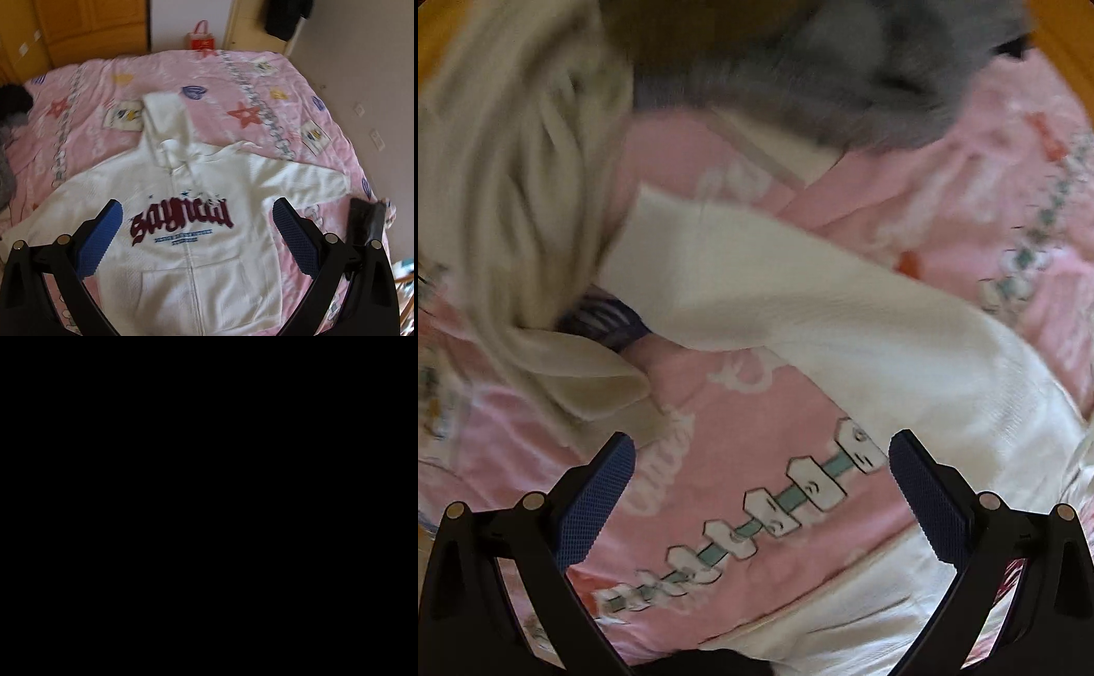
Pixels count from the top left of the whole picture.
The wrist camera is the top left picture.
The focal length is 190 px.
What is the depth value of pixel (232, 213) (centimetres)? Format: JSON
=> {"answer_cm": 60.1}
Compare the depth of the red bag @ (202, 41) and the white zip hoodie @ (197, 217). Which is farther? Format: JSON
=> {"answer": "red bag"}
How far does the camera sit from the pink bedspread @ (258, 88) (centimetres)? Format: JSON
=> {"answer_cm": 91.8}
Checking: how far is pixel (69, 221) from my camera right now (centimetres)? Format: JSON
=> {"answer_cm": 48.3}
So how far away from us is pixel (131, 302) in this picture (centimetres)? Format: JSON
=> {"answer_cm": 41.8}
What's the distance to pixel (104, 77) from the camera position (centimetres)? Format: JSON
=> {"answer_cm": 80.6}
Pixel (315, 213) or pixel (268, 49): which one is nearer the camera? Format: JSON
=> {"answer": "pixel (315, 213)"}
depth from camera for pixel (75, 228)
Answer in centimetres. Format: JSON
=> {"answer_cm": 47.9}
